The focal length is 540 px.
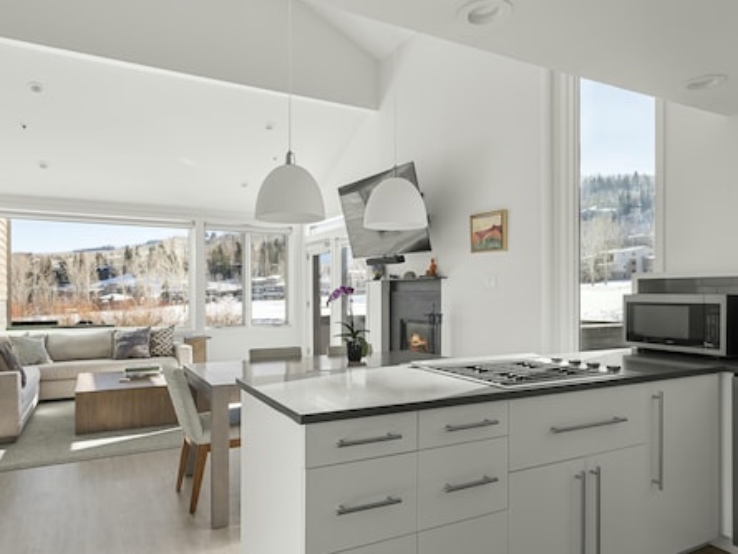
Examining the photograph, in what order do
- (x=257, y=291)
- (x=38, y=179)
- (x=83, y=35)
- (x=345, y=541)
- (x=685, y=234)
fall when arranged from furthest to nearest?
(x=257, y=291)
(x=38, y=179)
(x=83, y=35)
(x=685, y=234)
(x=345, y=541)

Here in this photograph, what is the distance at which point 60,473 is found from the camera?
3.36 m

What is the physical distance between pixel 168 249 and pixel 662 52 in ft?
22.3

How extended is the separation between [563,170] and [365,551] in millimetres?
3227

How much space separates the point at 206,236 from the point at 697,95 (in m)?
6.42

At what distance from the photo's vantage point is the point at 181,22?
483 centimetres

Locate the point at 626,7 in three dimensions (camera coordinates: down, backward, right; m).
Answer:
(-0.88, -1.80, 0.83)

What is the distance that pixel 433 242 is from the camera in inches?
206

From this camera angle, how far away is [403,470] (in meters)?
1.59

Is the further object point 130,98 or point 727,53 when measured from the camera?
point 130,98

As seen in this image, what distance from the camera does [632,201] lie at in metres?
3.53

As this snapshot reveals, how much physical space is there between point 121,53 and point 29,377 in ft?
10.0

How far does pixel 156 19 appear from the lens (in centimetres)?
471

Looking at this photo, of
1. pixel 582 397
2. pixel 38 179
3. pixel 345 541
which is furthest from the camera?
pixel 38 179

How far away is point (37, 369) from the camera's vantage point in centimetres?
536

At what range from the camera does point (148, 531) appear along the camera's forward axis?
2573mm

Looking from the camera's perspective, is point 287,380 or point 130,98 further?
point 130,98

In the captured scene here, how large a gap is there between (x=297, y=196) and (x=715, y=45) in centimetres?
210

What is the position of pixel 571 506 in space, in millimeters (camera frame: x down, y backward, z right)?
(818, -1931, 717)

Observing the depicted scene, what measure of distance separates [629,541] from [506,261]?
98.4 inches

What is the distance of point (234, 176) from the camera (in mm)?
6836

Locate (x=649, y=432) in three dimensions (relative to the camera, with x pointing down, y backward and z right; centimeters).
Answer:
(62, -220, 112)

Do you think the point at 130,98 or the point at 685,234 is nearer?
the point at 685,234
